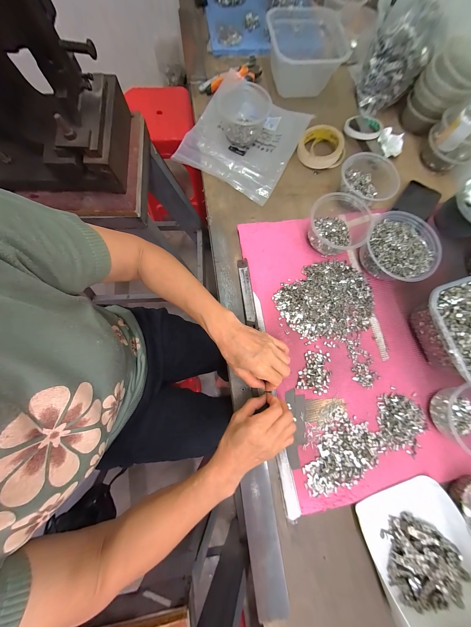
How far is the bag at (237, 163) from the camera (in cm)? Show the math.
Edges: (234, 69), (180, 163)
Physical size ≈ 24.6 cm
Size in pixels = √((234 - 180)² + (163 - 69)²) = 108 px
Focal length ≈ 200 px
Depth = focal length × physical size / size in pixels = 200 × 24.6 / 108 = 45.6 cm
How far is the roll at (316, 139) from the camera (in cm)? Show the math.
Edges: (297, 147), (344, 147)
Physical size ≈ 11.2 cm
Size in pixels = 344 - 297 = 47 px
Depth = focal length × physical size / size in pixels = 200 × 11.2 / 47 = 47.7 cm
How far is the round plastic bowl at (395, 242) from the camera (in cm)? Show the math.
Edges: (358, 251), (442, 251)
Physical size ≈ 16.1 cm
Size in pixels = 442 - 358 = 84 px
Depth = focal length × physical size / size in pixels = 200 × 16.1 / 84 = 38.3 cm
